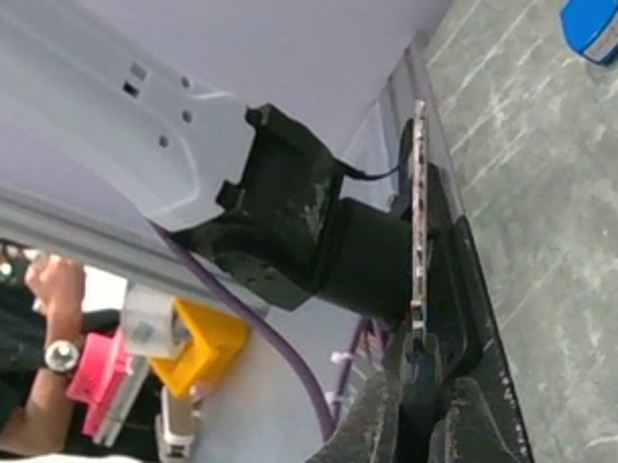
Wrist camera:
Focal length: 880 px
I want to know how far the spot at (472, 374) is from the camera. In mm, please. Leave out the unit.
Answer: 441
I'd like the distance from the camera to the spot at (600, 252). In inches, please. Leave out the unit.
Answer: 15
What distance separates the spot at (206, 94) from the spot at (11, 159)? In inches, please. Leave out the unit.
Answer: 16
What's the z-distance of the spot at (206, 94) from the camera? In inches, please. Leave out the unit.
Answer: 19
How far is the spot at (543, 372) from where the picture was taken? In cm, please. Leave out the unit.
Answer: 38
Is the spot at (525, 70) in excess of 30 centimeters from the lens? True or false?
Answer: true
